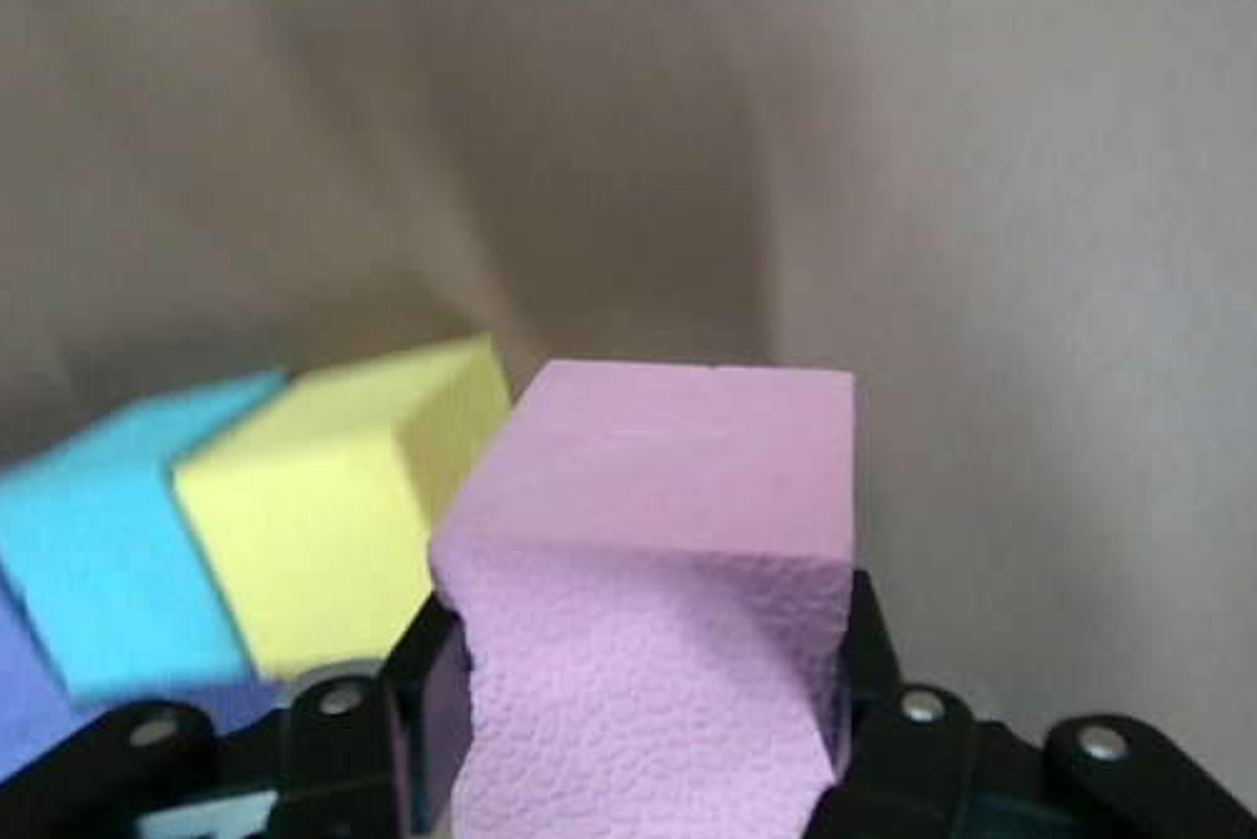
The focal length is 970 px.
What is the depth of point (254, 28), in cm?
26.0
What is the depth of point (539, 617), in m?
0.133
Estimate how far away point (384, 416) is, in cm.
23.3
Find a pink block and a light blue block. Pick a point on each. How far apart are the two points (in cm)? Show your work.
Pink block: at (642, 552), depth ≈ 12.9 cm
Light blue block: at (86, 532), depth ≈ 24.5 cm
Gap in the image plane ≈ 15.4 cm
Depth gap = 24.5 - 12.9 = 11.6 cm
Straight-line distance = √(gap in the image plane² + depth gap²) = √(15.4² + 11.6²) = 19.3 cm
